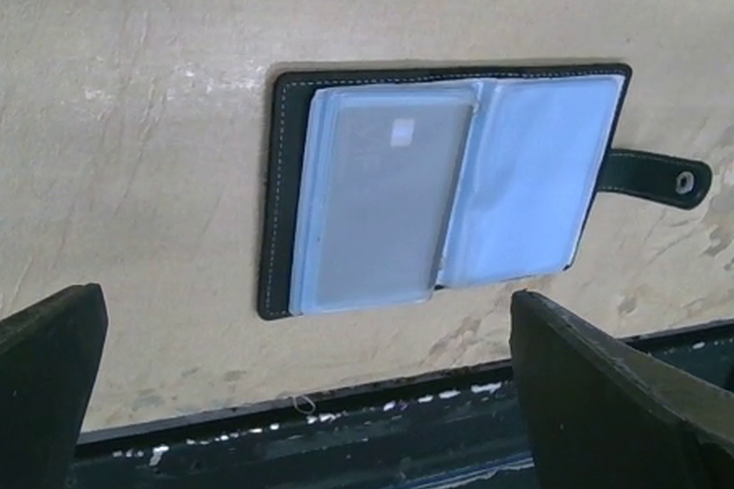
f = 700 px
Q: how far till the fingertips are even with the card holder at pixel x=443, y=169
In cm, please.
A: Approx. 11 cm
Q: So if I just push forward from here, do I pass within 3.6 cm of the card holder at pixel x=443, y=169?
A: No
